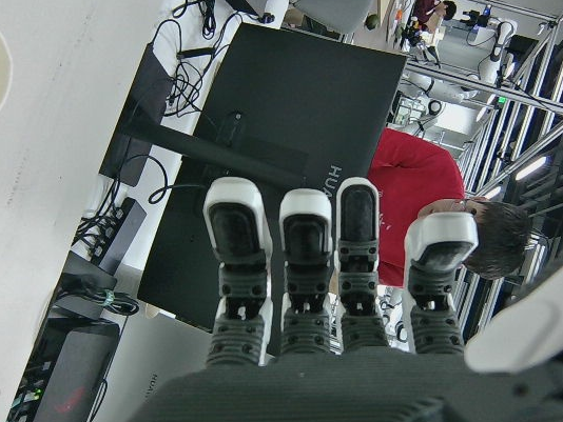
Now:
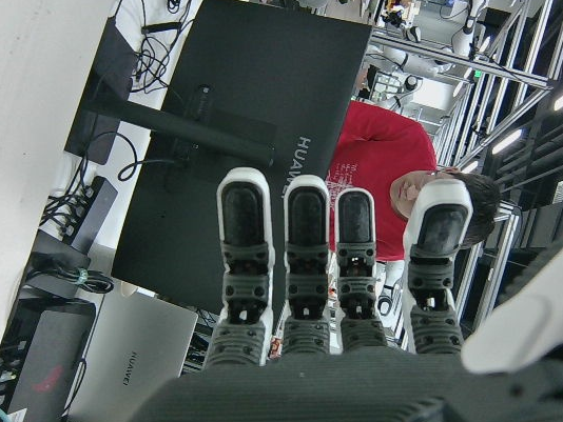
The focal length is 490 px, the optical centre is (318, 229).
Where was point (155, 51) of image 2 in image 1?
[189, 75]
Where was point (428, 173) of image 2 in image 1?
[456, 201]
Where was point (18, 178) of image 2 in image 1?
[53, 201]
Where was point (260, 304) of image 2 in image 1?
moved
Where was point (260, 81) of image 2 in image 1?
[293, 108]
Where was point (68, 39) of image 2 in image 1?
[108, 66]
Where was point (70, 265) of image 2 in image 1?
[97, 286]
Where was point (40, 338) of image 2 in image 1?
[64, 358]
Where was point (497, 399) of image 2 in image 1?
on the gripper
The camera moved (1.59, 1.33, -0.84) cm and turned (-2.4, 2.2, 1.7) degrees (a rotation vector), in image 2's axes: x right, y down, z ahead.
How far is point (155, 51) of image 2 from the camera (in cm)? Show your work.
Match in image 1: (189, 75)
Lens distortion: small
With the camera's turn undone = (189, 75) rotated by (2.4, -2.2, -1.7) degrees = (162, 55)
Disparity in x = 162 - 155 = 7 px, too small to triangulate
Depth by eye ≈ 97.6 cm
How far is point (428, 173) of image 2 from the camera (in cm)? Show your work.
Match in image 1: (456, 201)
Lens distortion: small
With the camera's turn undone = (456, 201) rotated by (2.4, -2.2, -1.7) degrees = (435, 177)
Disparity in x = 435 - 428 = 7 px, too small to triangulate
Depth by eye ≈ 133.7 cm
